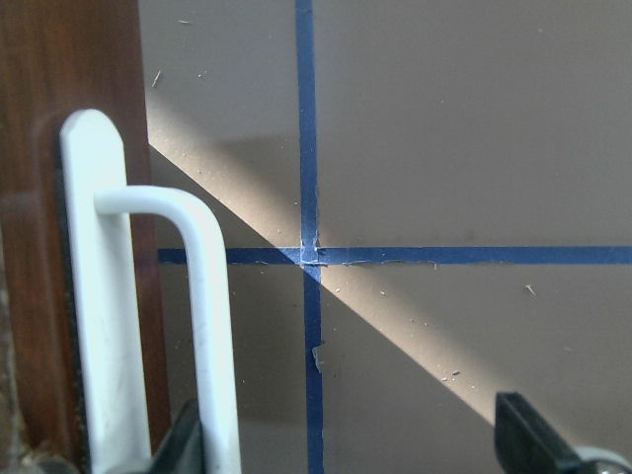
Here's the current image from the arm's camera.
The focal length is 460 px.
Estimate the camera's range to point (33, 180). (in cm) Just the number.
11.4
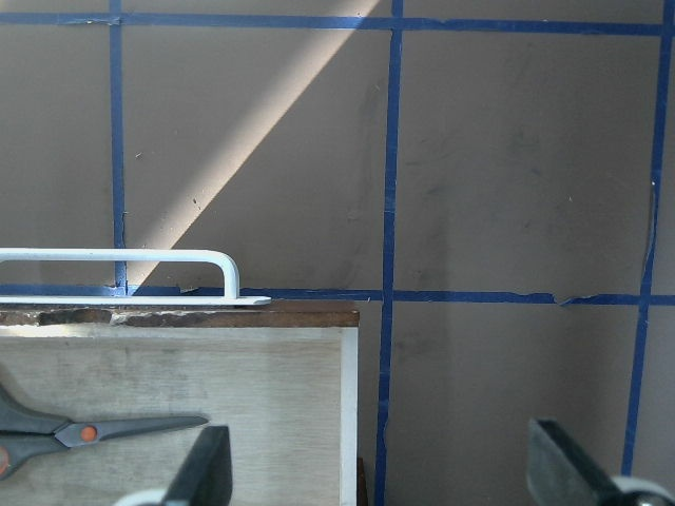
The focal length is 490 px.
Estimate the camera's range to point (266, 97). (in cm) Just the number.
42.3
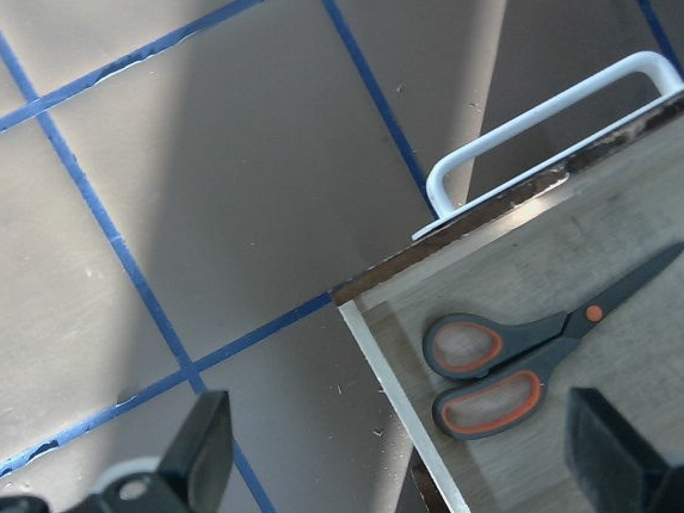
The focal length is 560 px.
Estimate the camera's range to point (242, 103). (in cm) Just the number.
45.4
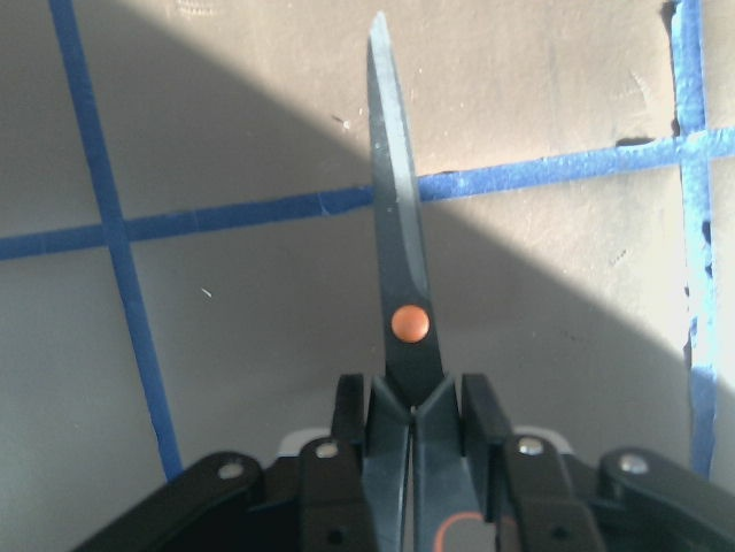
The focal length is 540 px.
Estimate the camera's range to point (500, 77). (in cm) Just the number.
20.5
